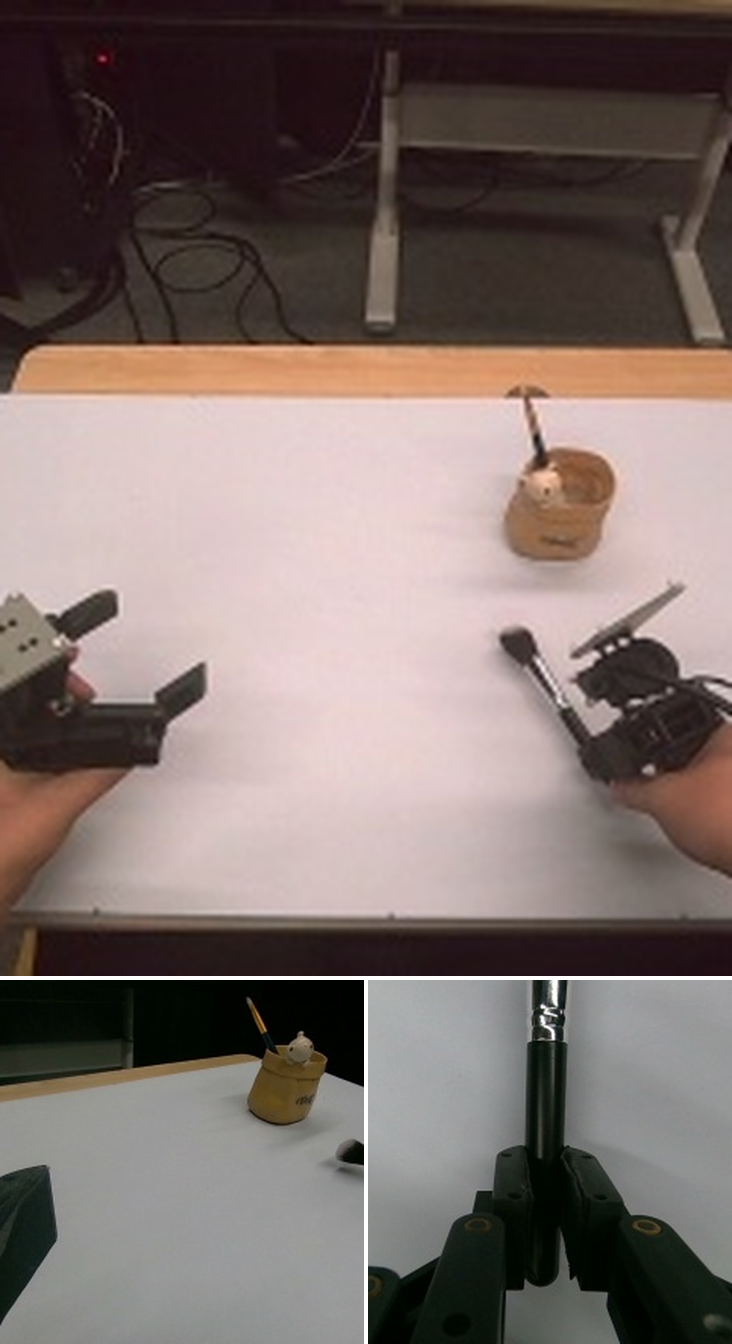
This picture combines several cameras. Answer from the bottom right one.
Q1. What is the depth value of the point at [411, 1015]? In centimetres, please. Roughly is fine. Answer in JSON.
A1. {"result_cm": 11}

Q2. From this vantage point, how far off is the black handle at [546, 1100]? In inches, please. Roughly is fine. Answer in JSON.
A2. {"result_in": 3}

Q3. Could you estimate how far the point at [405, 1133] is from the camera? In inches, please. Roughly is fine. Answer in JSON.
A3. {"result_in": 4}

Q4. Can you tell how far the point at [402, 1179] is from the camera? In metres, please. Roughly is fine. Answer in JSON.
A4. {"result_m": 0.11}

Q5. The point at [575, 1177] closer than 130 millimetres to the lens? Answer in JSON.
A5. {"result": true}

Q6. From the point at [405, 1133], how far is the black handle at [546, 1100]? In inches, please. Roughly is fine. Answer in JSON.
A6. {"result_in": 2}

